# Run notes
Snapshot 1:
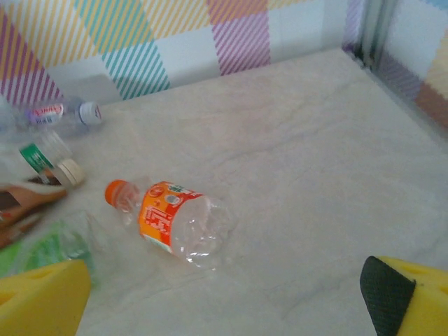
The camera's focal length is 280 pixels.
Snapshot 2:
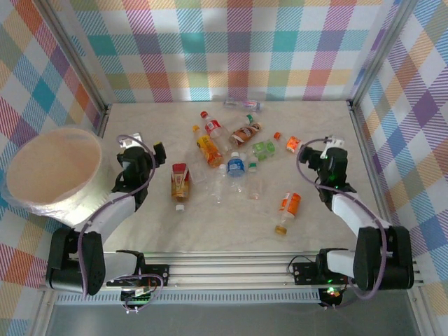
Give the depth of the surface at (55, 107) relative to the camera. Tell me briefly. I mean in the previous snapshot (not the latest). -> I'd say 38.5 centimeters.
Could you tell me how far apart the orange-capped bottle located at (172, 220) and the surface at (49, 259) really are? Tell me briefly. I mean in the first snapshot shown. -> About 10.4 centimeters apart.
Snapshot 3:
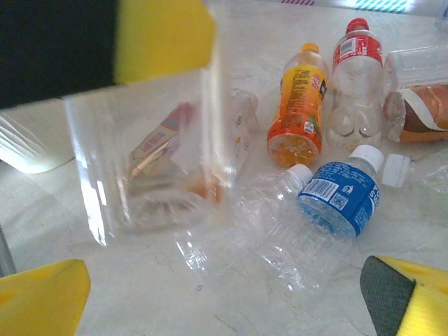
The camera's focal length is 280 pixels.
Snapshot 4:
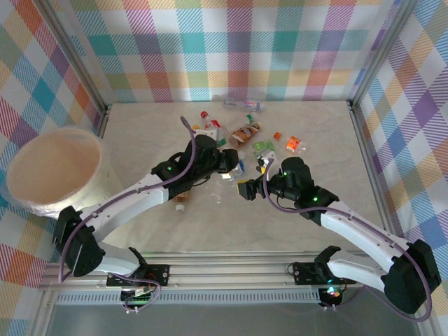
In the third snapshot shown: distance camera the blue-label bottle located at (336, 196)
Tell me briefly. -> Its depth is about 23.9 centimeters.
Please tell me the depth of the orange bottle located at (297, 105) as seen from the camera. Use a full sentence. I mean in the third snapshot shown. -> The camera is 32.1 centimeters from the orange bottle located at (297, 105).
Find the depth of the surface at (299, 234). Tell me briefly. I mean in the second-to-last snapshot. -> Roughly 29.2 centimeters.
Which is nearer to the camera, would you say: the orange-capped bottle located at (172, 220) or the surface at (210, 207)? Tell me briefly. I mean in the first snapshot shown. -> The orange-capped bottle located at (172, 220) is nearer the lens.
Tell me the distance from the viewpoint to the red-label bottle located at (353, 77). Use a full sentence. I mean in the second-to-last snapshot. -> The camera is 33.4 centimeters from the red-label bottle located at (353, 77).
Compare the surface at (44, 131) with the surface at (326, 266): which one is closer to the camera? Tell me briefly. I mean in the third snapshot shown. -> Closer: the surface at (326, 266)
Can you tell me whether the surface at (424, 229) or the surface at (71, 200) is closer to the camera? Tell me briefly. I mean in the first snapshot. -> The closer one is the surface at (424, 229).
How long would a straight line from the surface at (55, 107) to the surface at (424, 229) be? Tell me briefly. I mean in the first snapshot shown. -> Around 45.9 centimeters.
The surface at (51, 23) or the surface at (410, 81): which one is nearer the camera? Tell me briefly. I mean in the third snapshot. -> The surface at (51, 23) sits closer.
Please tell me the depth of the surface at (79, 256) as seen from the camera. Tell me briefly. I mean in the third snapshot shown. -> Roughly 35.8 centimeters from the viewpoint.
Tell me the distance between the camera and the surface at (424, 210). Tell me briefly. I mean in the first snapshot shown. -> The camera is 24.9 centimeters from the surface at (424, 210).
